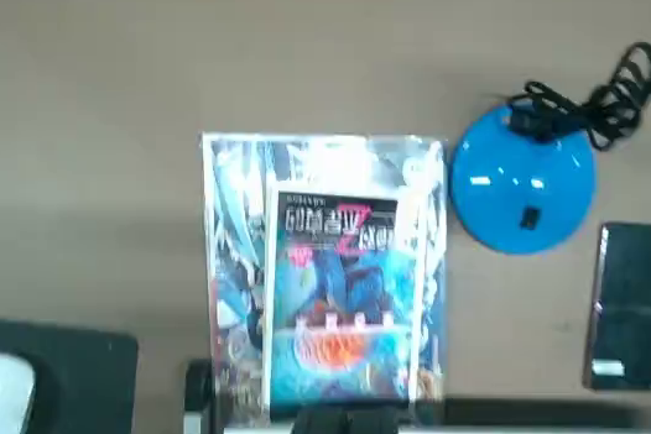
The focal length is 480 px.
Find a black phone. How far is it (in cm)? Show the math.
Pixel: (634, 255)
Endpoints: (619, 388), (638, 224)
Span in pixels = √((638 - 619)² + (388 - 224)²) = 165 px
Real span ≈ 16.4 cm
Depth = focal length · real span / span in pixels = 480 · 16.4 / 165 = 47.7 cm
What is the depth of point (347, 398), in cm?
43.6
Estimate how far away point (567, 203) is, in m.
0.449
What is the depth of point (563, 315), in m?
0.471
